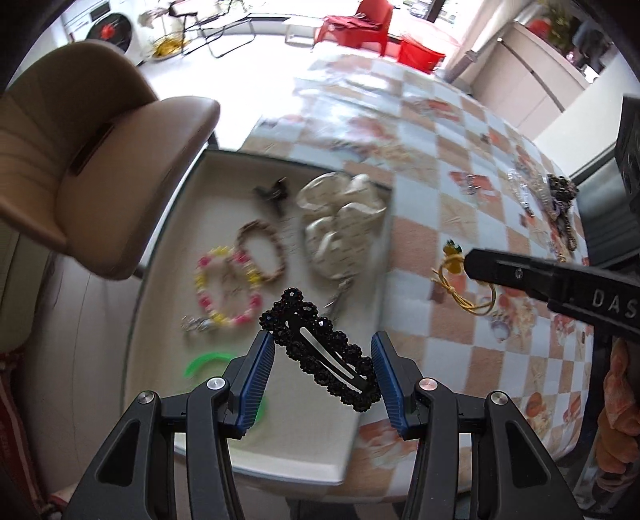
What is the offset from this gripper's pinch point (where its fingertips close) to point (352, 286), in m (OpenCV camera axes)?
(0.028, -0.022, 0.107)

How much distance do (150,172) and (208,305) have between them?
1.218 ft

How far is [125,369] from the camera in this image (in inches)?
6.12

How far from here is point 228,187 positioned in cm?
24.7

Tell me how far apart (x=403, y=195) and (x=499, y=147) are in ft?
1.024

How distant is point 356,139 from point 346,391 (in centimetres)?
30.3

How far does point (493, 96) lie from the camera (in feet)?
3.221

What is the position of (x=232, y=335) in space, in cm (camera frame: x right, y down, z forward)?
(-8.2, 5.5, 20.8)

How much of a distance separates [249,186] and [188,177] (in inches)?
2.71

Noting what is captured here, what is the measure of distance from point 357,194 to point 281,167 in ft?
0.294

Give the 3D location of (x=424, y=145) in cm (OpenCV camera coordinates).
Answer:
(15.3, -19.4, 31.6)

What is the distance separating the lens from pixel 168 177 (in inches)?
15.34

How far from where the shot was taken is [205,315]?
209 mm

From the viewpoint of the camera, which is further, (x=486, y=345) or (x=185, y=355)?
(x=486, y=345)

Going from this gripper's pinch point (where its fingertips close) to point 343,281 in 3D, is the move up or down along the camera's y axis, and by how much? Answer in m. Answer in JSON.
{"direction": "up", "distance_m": 0.027}

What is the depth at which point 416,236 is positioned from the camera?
27.0 centimetres

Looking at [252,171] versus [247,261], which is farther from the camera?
[252,171]

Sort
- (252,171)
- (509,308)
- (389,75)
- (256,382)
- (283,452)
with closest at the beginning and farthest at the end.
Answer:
(256,382) → (283,452) → (252,171) → (509,308) → (389,75)

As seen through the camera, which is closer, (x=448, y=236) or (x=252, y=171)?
(x=252, y=171)

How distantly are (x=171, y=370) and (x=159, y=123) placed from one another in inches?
21.61

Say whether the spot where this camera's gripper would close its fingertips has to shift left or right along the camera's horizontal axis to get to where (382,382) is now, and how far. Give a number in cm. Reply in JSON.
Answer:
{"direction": "right", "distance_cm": 2.5}

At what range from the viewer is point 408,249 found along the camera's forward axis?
0.264 m

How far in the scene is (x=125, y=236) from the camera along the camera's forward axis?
0.339 meters

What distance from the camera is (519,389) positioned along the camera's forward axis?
239 millimetres

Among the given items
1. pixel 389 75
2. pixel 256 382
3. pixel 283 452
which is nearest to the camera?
pixel 256 382

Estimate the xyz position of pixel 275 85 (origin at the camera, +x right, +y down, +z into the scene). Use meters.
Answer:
(-0.269, -1.052, 1.071)

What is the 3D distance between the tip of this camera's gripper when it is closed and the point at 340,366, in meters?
0.019
